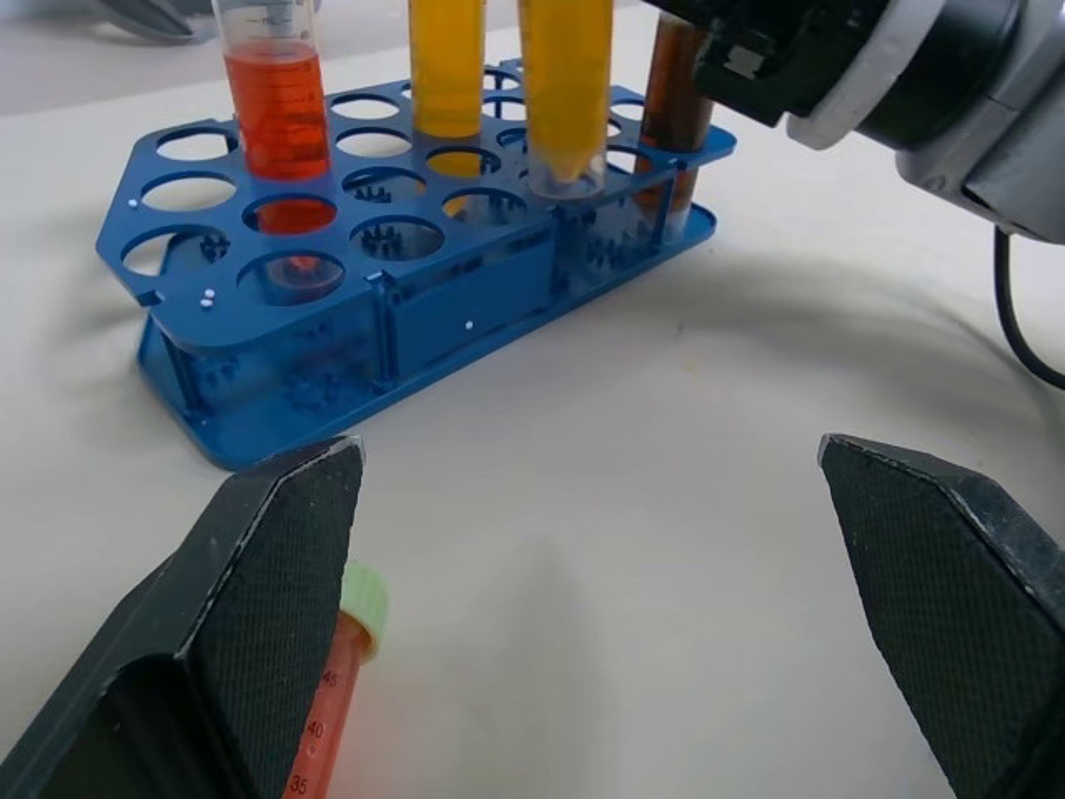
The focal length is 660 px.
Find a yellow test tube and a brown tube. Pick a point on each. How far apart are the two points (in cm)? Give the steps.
Yellow test tube: pixel (568, 34), depth: about 19.7 cm
Brown tube: pixel (678, 112), depth: about 26.1 cm
Difference in the image plane: about 4.8 cm
Depth difference = 26.1 - 19.7 = 6.4 cm
Total distance = sqrt(difference in the image plane^2 + depth difference^2) = sqrt(4.8^2 + 6.4^2) = 8.0 cm
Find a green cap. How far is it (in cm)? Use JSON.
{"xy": [363, 591], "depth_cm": 13.2}
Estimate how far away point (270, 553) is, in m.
0.07
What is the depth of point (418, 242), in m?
0.21
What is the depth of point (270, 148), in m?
0.22
